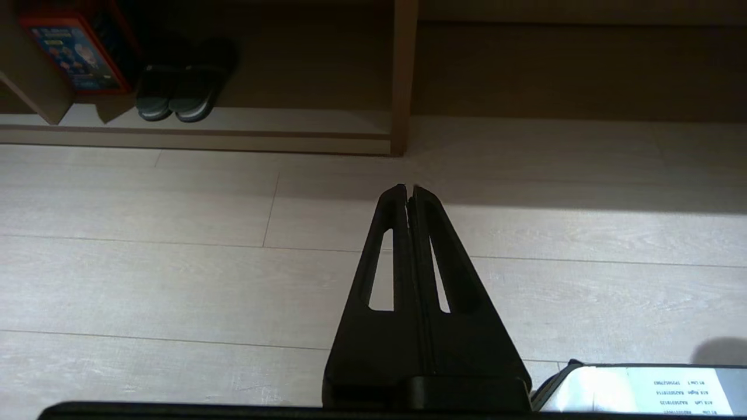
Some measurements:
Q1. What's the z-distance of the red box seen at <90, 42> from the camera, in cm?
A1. about 81.2 cm

